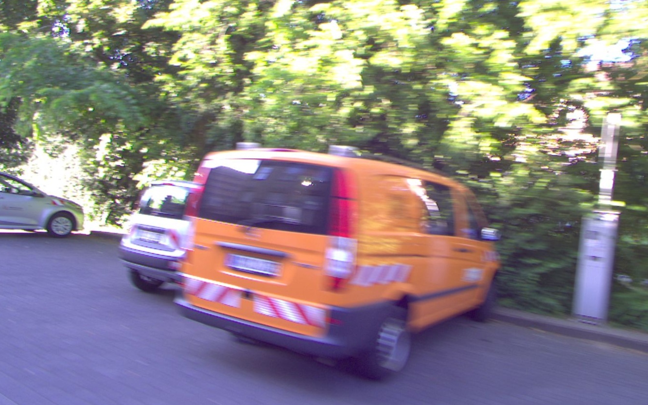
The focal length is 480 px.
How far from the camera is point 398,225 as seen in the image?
4.22 metres

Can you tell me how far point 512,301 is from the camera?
7.65 m

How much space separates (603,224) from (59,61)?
10.7 m

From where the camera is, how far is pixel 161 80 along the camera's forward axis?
10726mm

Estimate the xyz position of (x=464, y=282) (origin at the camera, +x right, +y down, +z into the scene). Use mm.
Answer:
(1711, 934, 5619)

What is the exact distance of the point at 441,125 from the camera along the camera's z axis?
27.5ft

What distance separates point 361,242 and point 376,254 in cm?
21

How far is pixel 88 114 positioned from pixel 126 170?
3.32 m

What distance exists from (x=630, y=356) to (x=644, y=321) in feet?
5.08

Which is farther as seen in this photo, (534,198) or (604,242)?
(534,198)

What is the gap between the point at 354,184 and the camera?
11.9 ft

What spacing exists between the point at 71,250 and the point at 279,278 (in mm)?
8628

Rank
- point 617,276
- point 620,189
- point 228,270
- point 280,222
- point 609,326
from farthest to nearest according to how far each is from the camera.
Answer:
point 620,189, point 617,276, point 609,326, point 228,270, point 280,222

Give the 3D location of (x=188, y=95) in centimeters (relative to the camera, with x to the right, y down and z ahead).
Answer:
(-291, -223, 1107)

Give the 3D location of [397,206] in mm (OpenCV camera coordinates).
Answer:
(660, 35, 4208)

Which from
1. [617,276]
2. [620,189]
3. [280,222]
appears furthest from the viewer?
[620,189]

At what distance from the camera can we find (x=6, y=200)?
1171 cm

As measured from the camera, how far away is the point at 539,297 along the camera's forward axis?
24.6 feet

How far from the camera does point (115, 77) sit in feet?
36.4

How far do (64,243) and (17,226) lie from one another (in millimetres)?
1036

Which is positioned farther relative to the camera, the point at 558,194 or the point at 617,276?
the point at 617,276

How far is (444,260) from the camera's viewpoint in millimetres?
5007

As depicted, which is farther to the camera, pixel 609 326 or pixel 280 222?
pixel 609 326
